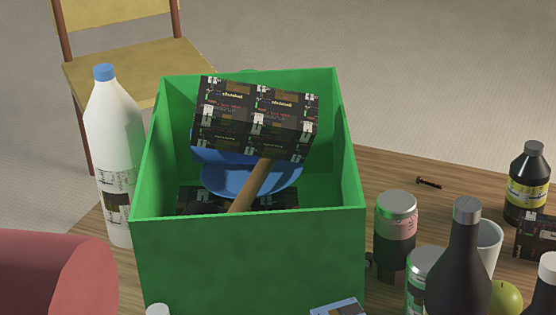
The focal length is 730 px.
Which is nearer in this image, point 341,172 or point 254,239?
point 254,239

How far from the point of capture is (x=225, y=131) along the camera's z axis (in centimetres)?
108.0

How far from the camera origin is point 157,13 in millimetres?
2501

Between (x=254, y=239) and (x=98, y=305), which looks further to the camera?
(x=254, y=239)

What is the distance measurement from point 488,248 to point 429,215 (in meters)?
0.237

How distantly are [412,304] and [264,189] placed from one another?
29.9 centimetres

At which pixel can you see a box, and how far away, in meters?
[544,235], 1.114 meters

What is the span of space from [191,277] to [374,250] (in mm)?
290

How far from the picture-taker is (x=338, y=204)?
4.217ft

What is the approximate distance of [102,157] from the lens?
3.694ft

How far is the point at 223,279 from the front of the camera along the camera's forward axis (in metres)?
0.983

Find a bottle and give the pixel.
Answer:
[114, 149]

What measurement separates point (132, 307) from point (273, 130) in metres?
0.342

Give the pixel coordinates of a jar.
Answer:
[393, 235]

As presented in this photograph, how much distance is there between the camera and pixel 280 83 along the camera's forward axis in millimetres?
1268

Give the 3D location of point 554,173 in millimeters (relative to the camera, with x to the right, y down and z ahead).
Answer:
(979, 58, 2570)

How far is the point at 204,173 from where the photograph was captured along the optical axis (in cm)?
118.4

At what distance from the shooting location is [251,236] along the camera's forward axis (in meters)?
0.944

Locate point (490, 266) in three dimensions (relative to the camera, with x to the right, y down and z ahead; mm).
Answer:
(306, 156, 1050)
